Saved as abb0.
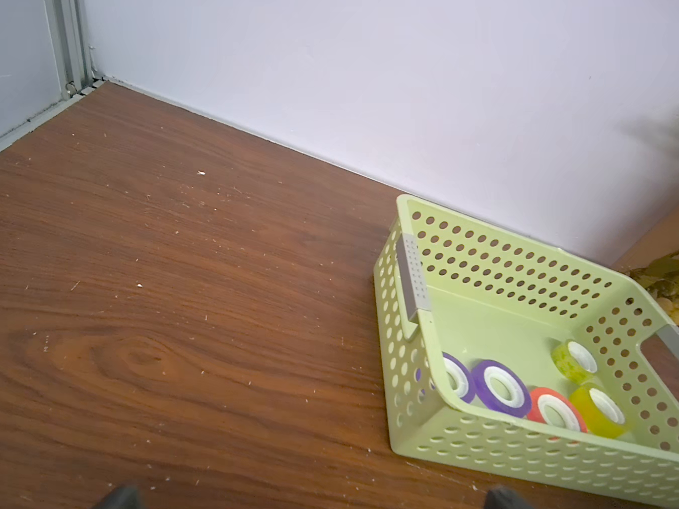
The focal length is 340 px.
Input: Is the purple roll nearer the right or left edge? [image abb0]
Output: Right.
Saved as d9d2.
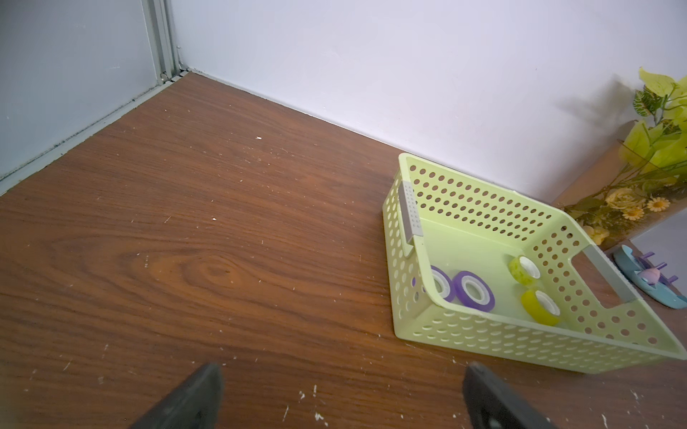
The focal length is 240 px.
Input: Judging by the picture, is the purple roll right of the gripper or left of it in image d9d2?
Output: Right.
